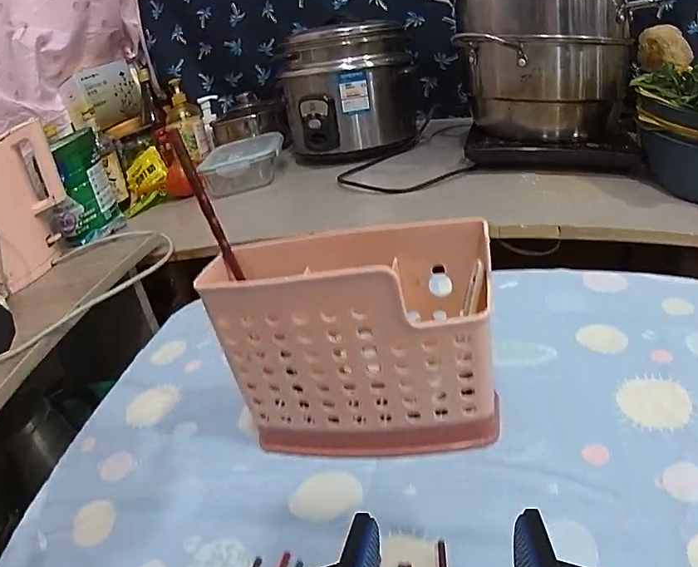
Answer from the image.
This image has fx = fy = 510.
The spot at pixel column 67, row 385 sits 717 mm from the camera.
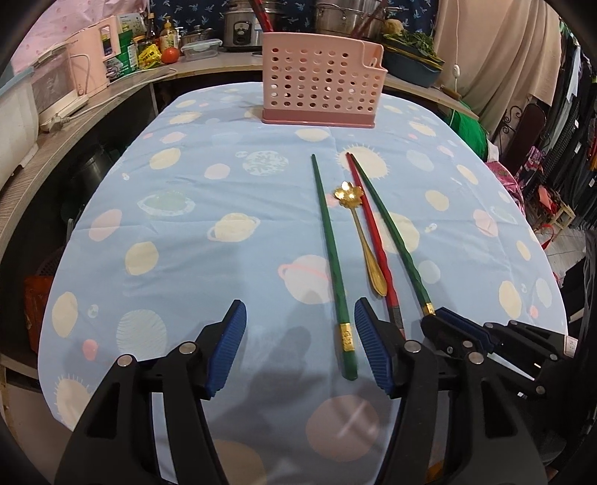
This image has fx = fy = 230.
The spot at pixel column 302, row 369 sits 132 mm from the camera.
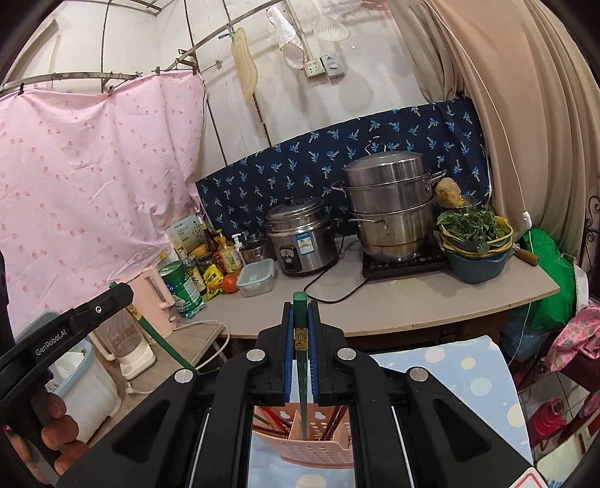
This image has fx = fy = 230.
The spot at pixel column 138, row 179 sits 842 mm from the camera.
